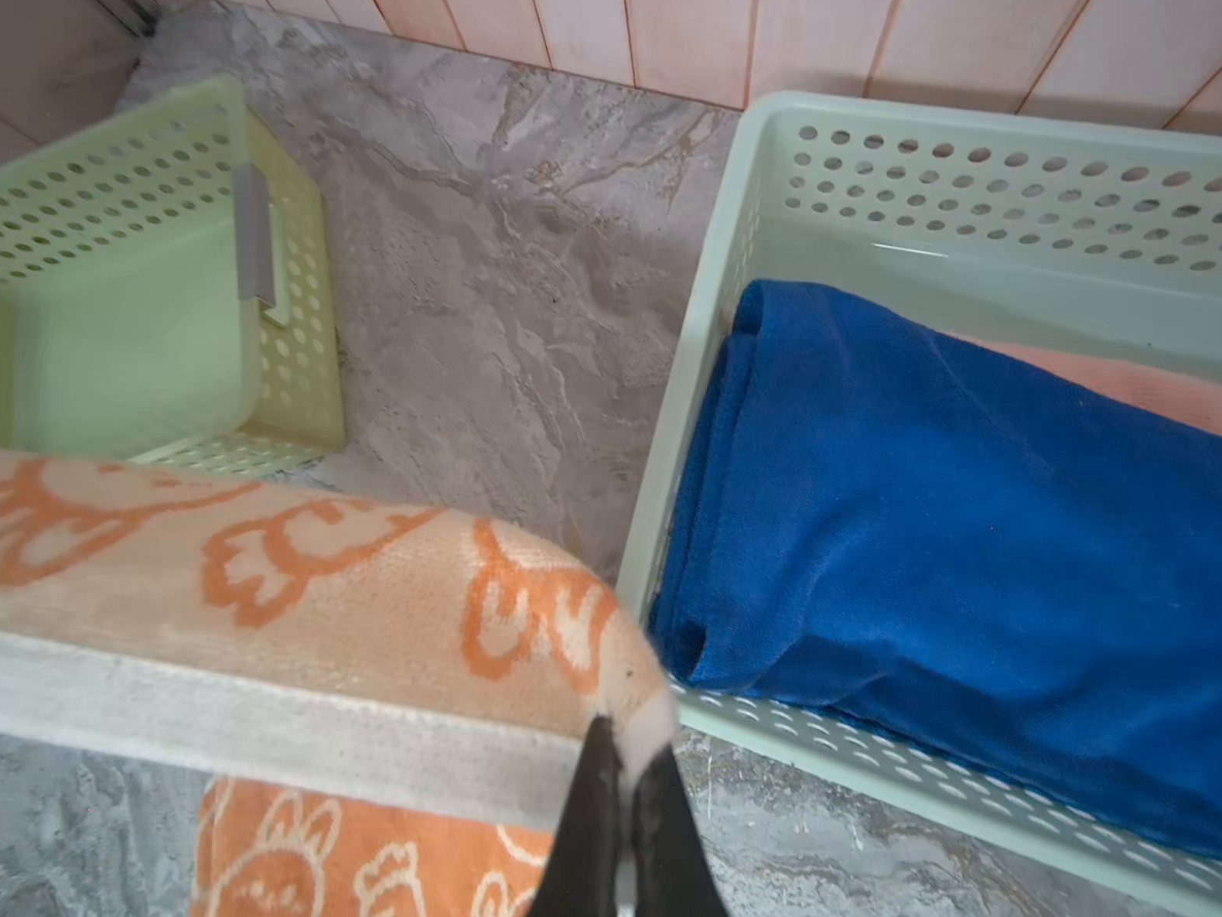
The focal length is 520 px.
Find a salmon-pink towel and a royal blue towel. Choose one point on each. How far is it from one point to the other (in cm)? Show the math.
Salmon-pink towel: at (1201, 403), depth: about 22.7 cm
Royal blue towel: at (1041, 508), depth: about 20.7 cm
Offset in the image plane: about 9.5 cm
Depth offset = 22.7 - 20.7 = 2.0 cm
Distance = sqrt(offset in the image plane^2 + depth offset^2) = sqrt(9.5^2 + 2.0^2) = 9.7 cm
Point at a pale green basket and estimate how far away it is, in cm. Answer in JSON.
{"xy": [725, 258], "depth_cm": 22.6}
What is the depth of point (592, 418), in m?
0.31
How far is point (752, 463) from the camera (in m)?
0.23
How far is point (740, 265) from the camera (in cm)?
26.4
